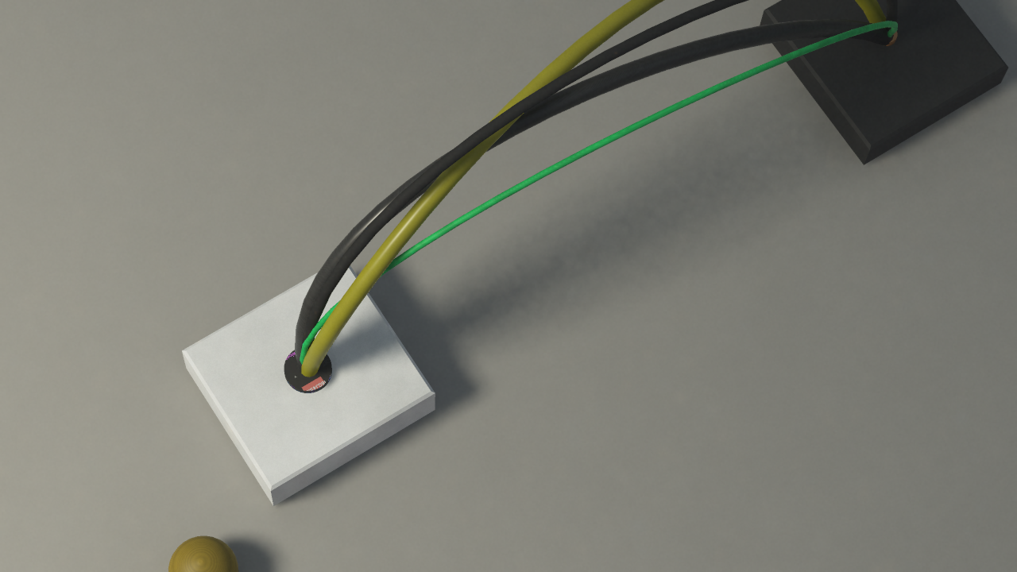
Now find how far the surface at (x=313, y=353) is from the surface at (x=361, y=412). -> 0.06 meters
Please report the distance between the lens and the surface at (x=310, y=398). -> 1.55 meters
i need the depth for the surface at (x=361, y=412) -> 1.55 meters
